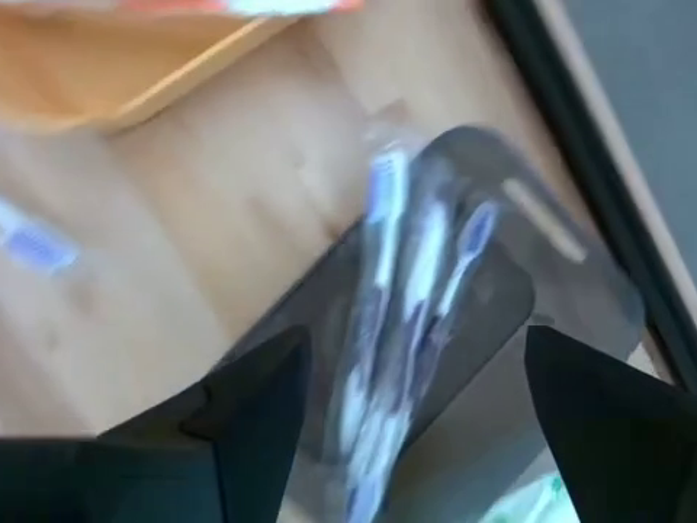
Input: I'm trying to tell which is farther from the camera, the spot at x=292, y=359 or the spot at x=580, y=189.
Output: The spot at x=580, y=189
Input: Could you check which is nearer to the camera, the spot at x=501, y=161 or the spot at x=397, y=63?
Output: The spot at x=501, y=161
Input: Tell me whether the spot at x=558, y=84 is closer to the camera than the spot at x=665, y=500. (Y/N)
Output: N
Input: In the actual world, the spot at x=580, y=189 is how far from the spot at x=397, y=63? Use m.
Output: 0.137 metres
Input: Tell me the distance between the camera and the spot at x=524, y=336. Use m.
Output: 0.294 metres
